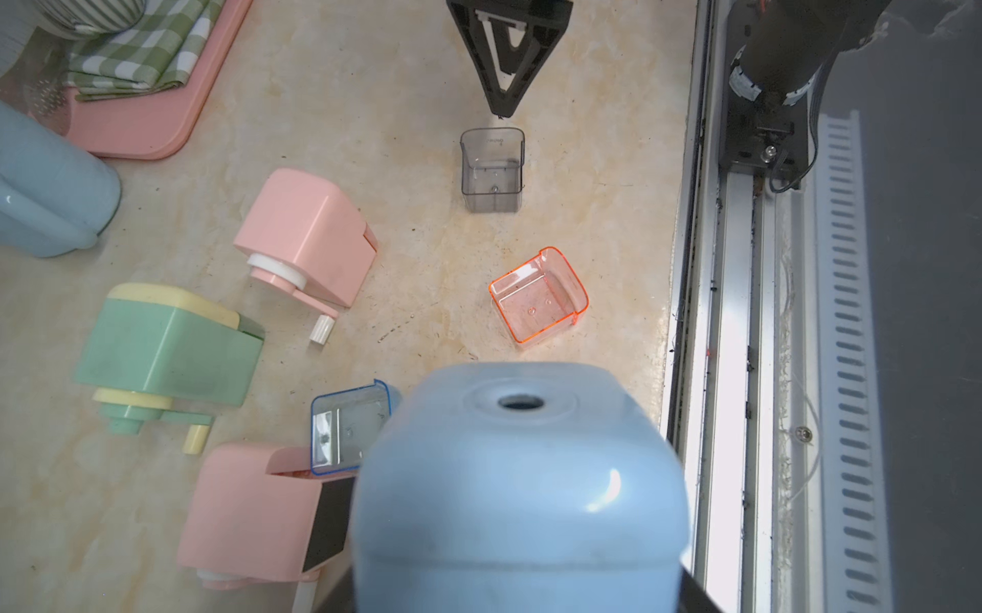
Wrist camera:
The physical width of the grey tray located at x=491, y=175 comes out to 5.6 cm.
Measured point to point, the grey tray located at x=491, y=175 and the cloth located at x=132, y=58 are 38.5 cm apart.
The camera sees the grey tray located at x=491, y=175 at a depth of 31.1 cm.
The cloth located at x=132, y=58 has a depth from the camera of 34.7 cm.
